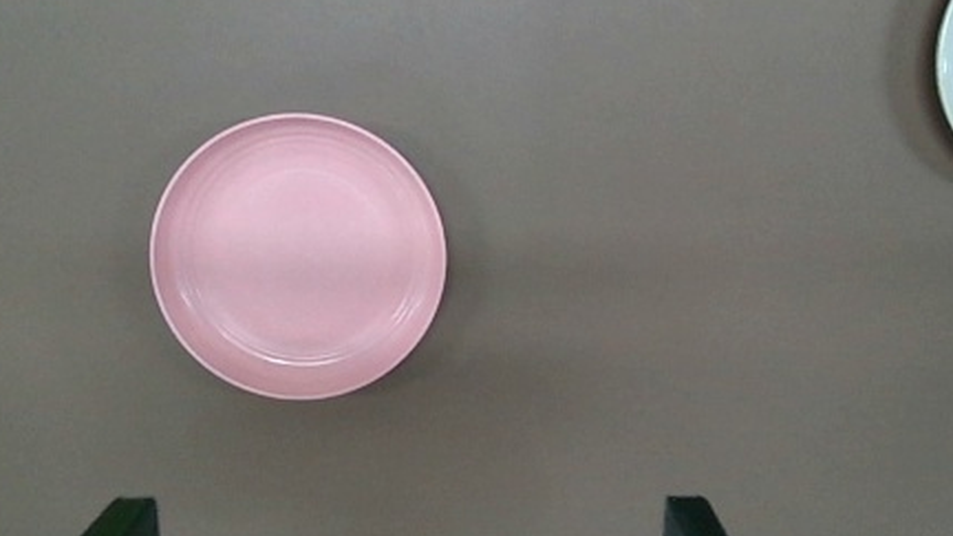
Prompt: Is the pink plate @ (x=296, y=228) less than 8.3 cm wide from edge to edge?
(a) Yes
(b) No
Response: (b) No

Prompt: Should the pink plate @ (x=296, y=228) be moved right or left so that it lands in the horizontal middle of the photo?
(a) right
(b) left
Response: (a) right

